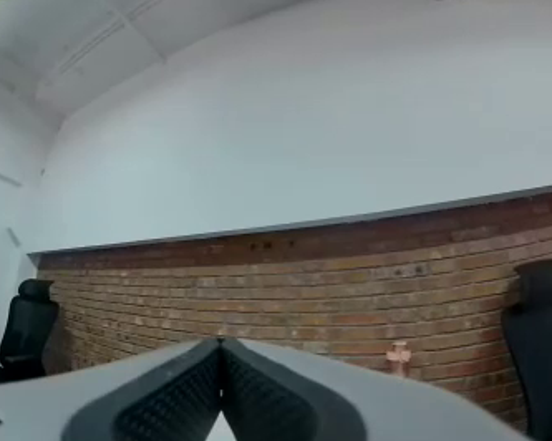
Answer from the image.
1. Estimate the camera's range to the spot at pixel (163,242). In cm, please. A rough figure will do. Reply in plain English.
The spot at pixel (163,242) appears at a camera distance of 139 cm.
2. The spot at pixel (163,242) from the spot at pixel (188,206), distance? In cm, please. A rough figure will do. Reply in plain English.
The vector from the spot at pixel (163,242) to the spot at pixel (188,206) has a length of 34 cm.
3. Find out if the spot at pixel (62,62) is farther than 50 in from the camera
Yes
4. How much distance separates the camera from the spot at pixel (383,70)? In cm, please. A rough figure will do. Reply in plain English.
The distance from the camera to the spot at pixel (383,70) is 116 cm.
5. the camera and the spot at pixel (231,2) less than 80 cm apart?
No
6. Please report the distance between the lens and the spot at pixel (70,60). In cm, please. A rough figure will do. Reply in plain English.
The spot at pixel (70,60) sits 163 cm from the camera.
